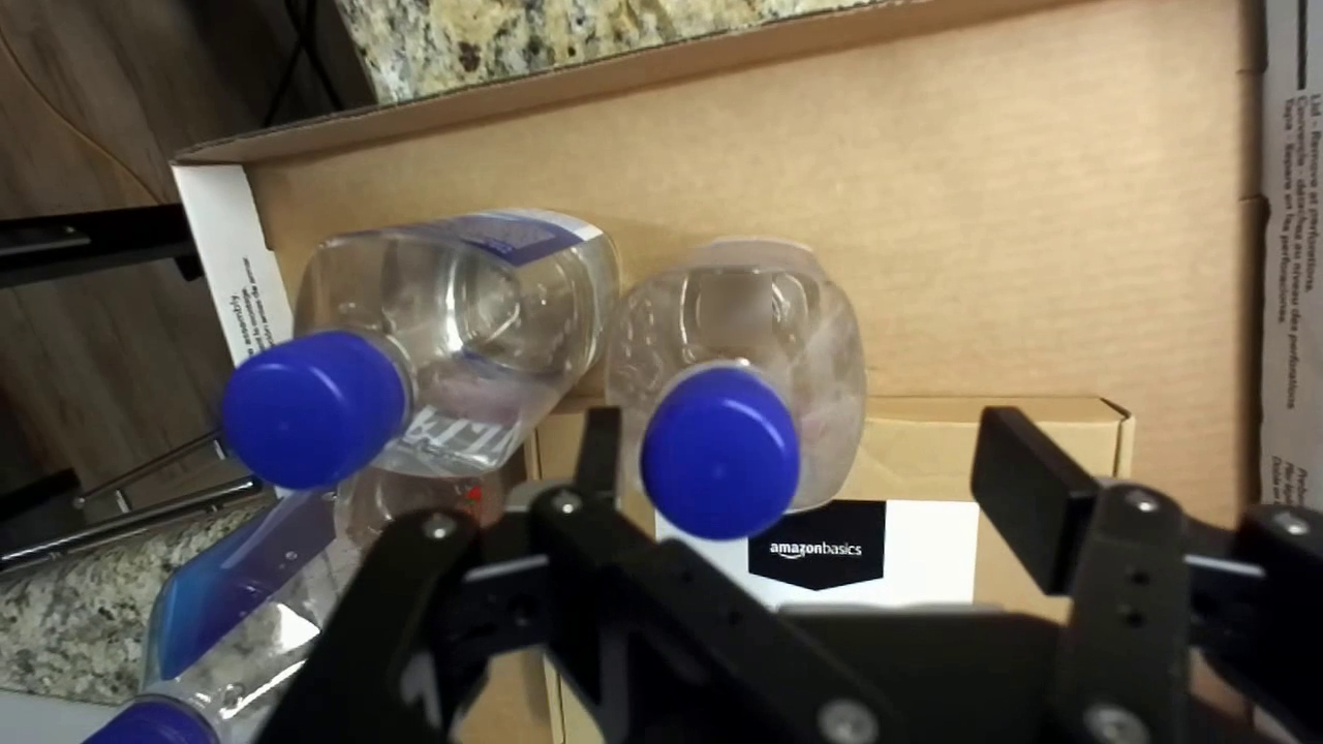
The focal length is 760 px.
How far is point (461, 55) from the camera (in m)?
0.304
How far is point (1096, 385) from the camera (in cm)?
30.4
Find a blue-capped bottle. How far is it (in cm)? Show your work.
Position in the image: (452, 308)
Edges: (411, 224), (429, 477)
Size in the image = √((429 − 411)² + (477 − 224)²) = 254 px
True size ≈ 6.5 cm
Depth = focal length × true size ÷ size in the image = 760 × 6.5 ÷ 254 = 19.4 cm
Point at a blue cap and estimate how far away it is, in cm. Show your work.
Position in the image: (314, 394)
Edges: (280, 344), (347, 476)
Size in the image = √((347 − 280)² + (476 − 344)²) = 148 px
True size ≈ 2.9 cm
Depth = focal length × true size ÷ size in the image = 760 × 2.9 ÷ 148 = 14.9 cm
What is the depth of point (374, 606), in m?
0.094
